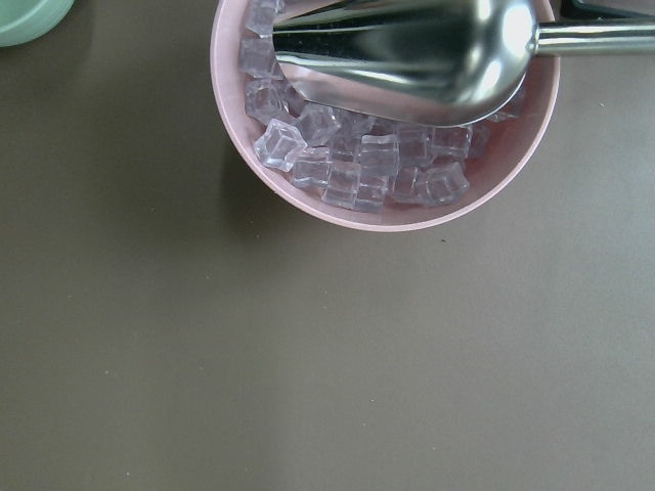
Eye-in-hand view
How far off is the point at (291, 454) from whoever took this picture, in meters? ~0.360 meters
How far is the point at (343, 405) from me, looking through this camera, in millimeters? ~361 millimeters
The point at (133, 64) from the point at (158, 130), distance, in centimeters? ~5.4 centimeters
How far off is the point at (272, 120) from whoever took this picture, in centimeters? ~29.3 centimeters
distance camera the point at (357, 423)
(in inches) ~14.2 inches
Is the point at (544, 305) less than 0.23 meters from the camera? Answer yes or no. no
